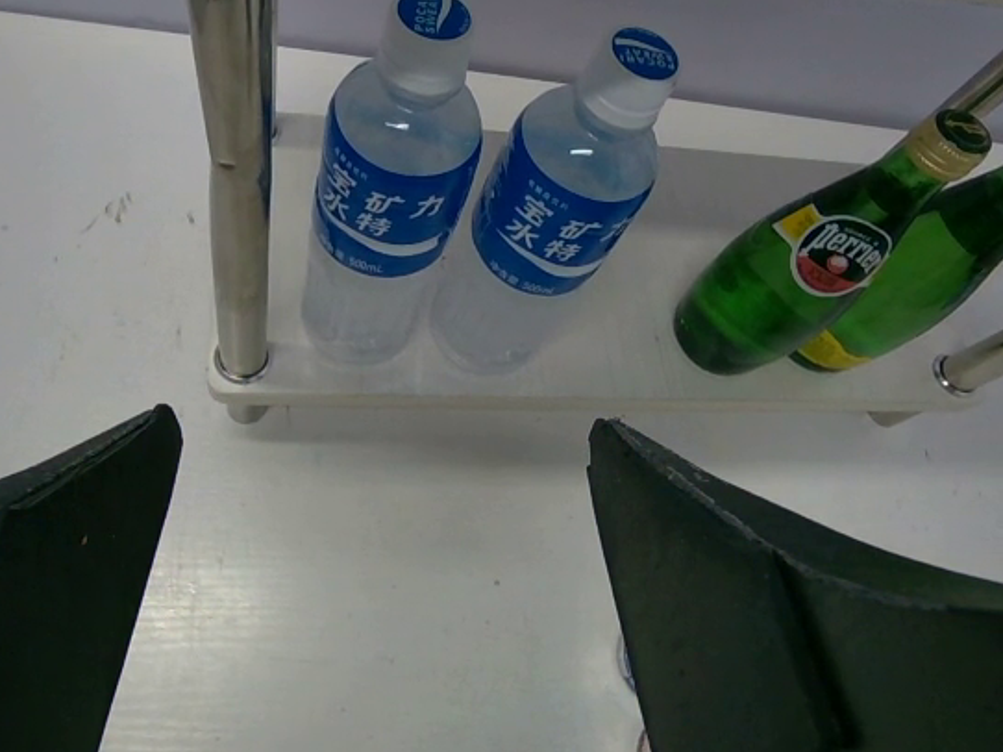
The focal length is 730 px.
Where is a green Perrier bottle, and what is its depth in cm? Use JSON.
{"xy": [796, 267], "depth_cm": 35.5}
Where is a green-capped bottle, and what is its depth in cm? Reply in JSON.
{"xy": [953, 247], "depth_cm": 35.5}
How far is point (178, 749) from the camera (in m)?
0.362
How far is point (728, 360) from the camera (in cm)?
42.4
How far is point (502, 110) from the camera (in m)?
0.591
